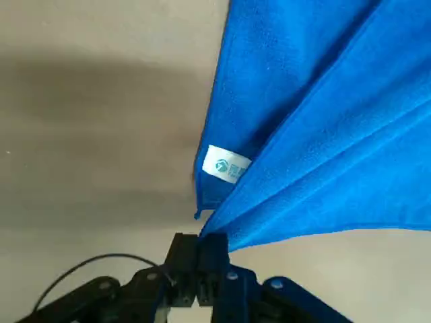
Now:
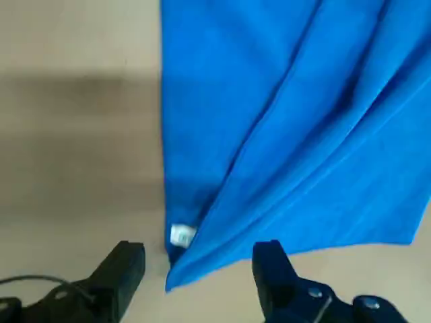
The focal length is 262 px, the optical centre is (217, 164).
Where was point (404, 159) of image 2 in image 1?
out of view
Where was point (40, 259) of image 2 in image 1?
[1, 152]
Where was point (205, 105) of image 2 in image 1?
out of view
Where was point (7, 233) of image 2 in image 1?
out of view
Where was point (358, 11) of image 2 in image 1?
out of view
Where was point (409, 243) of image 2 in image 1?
out of view
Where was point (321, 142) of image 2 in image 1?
out of view
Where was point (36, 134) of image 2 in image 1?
out of view
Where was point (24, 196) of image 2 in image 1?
out of view
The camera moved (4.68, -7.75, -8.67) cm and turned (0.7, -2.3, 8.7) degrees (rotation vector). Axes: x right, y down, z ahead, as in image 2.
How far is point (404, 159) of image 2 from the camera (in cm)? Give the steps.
Same point in image 1: out of view, so can't triangulate
Depth by eye ≈ 32.1 cm
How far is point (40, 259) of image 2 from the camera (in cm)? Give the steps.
Same point in image 1: (1, 152)
Lens distortion: small
With the camera's turn undone = (1, 152) rotated by (-0.7, 2.3, -8.7) degrees = (19, 187)
Disparity in y = 187 − 259 = -72 px
Pixels from centre = 187 − 164 = 23 px
Depth = (focal length × move down − pixels from centre × move ahead) / disparity = (262 × (-7.75) − 23 × (-8.67)) / (-72) = (-2030.5 − (-199.41)) / (-72) = -1831.09 / (-72) = 25.4 cm
